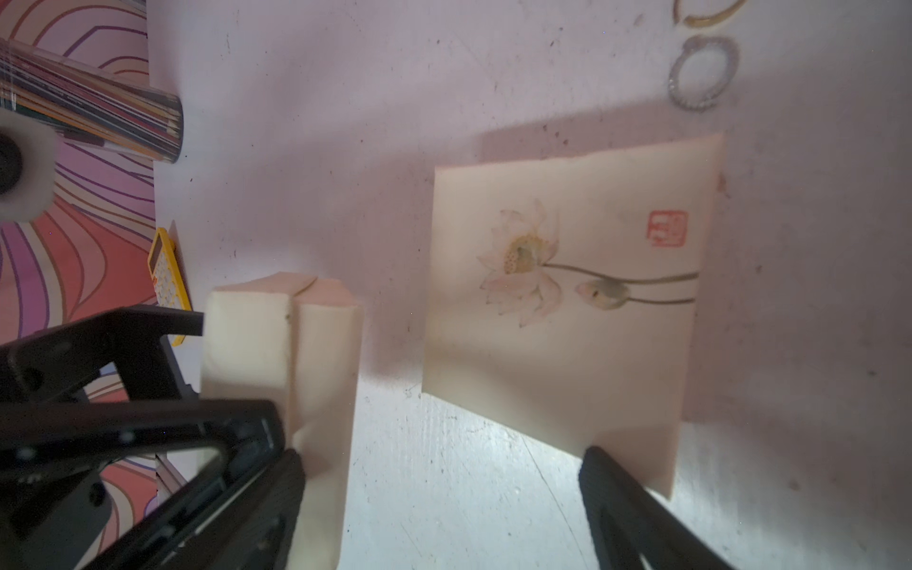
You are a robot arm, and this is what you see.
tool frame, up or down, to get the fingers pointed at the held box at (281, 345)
Up.

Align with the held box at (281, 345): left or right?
Left.

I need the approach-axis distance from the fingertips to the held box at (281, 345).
0.016 m.

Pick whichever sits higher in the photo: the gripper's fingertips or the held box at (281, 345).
The held box at (281, 345).

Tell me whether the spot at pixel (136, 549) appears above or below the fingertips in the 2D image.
Below.

